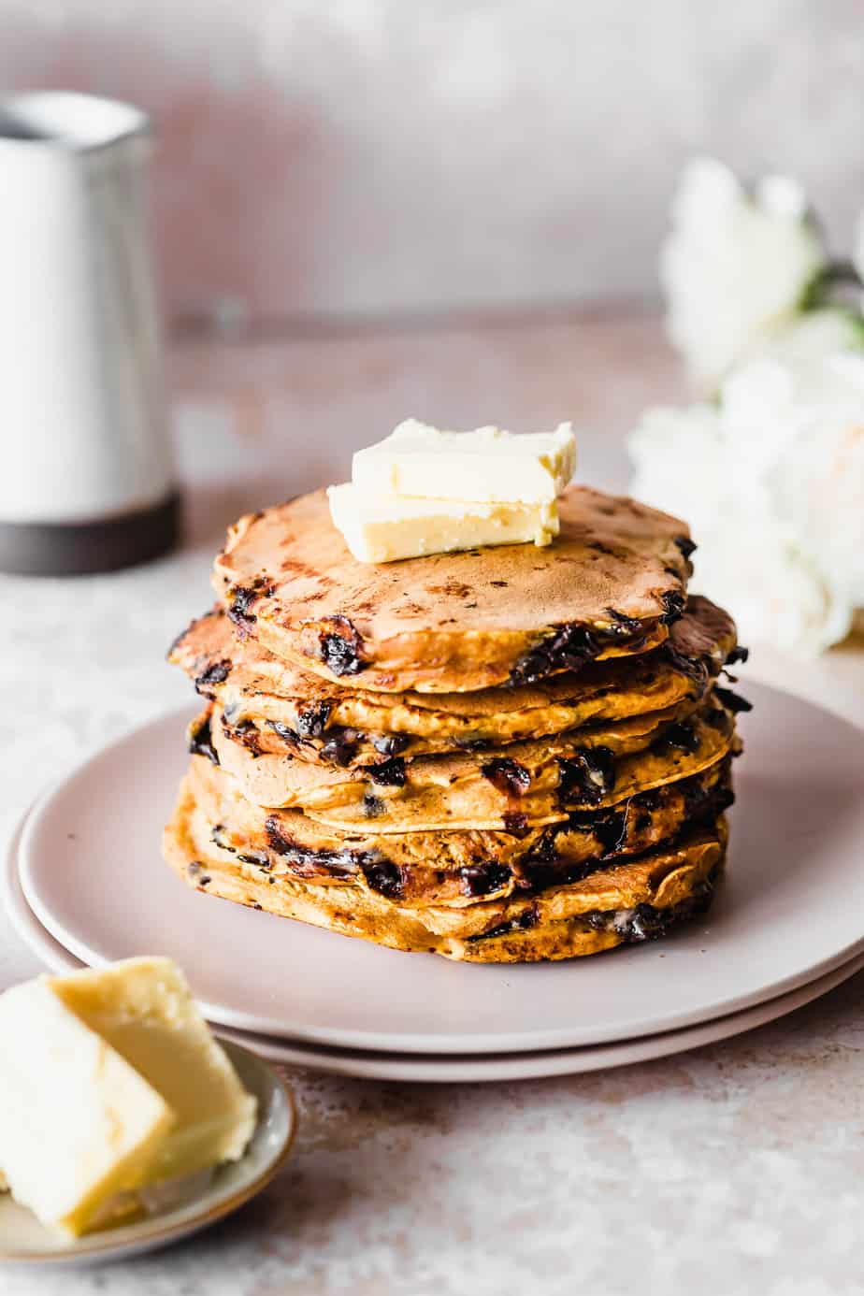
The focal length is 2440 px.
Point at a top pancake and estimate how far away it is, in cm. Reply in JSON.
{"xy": [454, 595], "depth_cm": 53.4}
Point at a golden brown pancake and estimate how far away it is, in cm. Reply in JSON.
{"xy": [442, 717], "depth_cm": 52.3}
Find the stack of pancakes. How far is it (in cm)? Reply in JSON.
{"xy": [461, 736], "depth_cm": 52.3}
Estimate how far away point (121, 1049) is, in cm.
47.2
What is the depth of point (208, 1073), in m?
0.474
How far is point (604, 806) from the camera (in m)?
0.533
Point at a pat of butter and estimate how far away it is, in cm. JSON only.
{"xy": [468, 463], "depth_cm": 55.3}
